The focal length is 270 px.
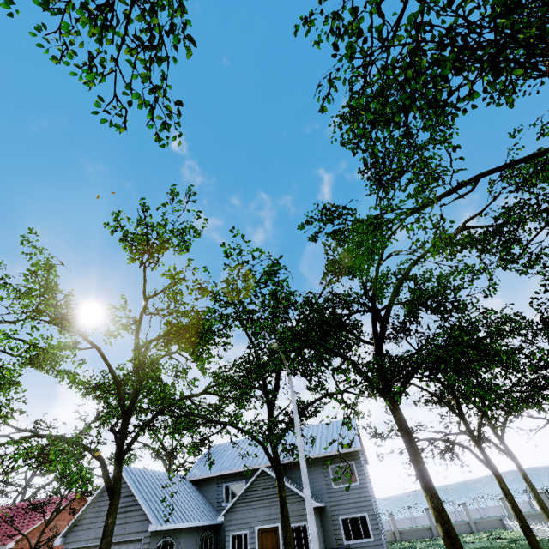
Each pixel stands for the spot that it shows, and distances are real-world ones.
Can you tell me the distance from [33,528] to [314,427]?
977 inches

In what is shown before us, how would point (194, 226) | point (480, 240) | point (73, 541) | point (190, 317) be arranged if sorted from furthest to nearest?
point (73, 541) > point (190, 317) > point (194, 226) > point (480, 240)

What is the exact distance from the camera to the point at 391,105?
10.1 feet

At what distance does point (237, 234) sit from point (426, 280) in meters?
11.7

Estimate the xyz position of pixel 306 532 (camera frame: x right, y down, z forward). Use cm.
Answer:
(202, 1621, 1727)

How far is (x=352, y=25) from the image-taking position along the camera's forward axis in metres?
4.74

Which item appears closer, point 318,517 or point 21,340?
point 21,340

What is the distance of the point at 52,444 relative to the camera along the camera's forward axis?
11250 mm

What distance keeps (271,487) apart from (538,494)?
2139 cm

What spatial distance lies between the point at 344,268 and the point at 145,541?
18.8 meters

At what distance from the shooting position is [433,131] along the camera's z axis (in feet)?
26.2

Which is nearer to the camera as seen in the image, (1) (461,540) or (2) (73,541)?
(2) (73,541)

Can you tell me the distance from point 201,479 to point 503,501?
1085 inches

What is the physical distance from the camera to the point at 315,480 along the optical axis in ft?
69.3

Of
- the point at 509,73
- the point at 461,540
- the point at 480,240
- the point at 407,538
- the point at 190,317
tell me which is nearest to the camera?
the point at 509,73

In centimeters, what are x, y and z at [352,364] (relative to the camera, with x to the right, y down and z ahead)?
(307, 351, 1075)

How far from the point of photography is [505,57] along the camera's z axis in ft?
11.2

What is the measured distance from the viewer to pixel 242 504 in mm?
19125

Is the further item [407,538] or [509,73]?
[407,538]

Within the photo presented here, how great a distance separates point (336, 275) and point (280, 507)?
12.5m

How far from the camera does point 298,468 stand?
21938 millimetres

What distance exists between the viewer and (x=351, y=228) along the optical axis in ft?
24.3

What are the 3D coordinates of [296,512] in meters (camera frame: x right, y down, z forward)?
(1.43, 15.58, 17.97)
